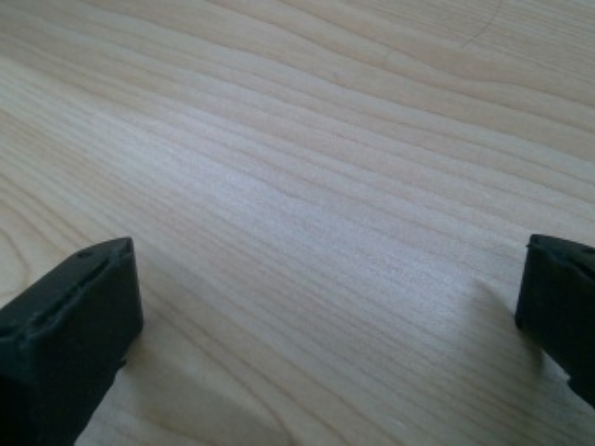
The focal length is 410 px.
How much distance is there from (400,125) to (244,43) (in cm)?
6.3

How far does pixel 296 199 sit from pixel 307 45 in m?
0.064

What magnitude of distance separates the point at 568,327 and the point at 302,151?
0.079 meters

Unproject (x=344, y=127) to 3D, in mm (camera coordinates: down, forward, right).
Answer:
(-30, 127, 15)

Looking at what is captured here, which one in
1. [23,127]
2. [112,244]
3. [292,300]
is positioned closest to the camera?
[112,244]

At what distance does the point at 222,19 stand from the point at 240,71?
0.029 m

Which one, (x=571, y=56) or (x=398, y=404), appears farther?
(x=571, y=56)

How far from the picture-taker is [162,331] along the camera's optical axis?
9.7 centimetres

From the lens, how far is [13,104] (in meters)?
0.129

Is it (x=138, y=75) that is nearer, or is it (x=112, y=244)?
(x=112, y=244)

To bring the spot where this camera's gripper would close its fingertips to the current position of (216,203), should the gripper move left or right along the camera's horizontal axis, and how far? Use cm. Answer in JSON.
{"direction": "left", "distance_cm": 3.0}

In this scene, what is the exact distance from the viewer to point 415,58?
141 mm

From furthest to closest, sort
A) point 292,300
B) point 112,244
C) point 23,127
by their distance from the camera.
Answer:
point 23,127 > point 292,300 > point 112,244

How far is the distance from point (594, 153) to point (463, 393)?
8.5 cm

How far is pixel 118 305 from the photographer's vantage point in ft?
0.244

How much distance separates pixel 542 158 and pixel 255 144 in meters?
0.086

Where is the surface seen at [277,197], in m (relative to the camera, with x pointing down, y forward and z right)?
(-0.007, 0.114, -0.006)

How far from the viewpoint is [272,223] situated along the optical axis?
0.363 feet

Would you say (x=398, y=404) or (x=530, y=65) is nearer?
(x=398, y=404)

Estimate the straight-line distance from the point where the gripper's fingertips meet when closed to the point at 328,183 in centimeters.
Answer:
1.9

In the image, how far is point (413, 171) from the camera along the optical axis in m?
0.119

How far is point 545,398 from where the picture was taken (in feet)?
0.300

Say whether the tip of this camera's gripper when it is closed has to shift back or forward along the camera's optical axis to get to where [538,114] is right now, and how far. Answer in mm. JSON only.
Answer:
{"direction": "forward", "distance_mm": 18}

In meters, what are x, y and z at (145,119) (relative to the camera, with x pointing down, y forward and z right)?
(-0.033, 0.127, -0.048)

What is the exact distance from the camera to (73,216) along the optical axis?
0.363ft

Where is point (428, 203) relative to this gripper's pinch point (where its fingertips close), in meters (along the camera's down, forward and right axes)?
(-0.012, 0.002, 0.030)

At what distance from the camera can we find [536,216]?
11.3 centimetres
